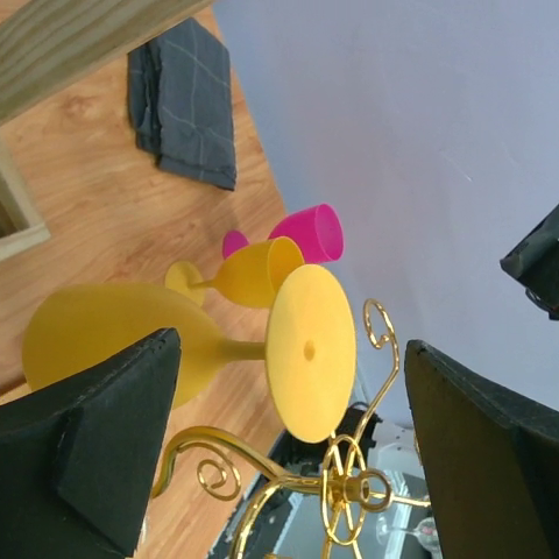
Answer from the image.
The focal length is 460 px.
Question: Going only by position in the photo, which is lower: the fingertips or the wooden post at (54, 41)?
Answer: The fingertips are lower in the photo.

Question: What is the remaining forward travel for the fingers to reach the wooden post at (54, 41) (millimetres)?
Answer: Close to 206 mm.

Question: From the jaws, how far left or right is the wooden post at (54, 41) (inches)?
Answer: From here, 5.9 in to the left.

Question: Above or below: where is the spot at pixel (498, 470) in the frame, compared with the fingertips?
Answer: In the frame, the spot at pixel (498, 470) is below the fingertips.

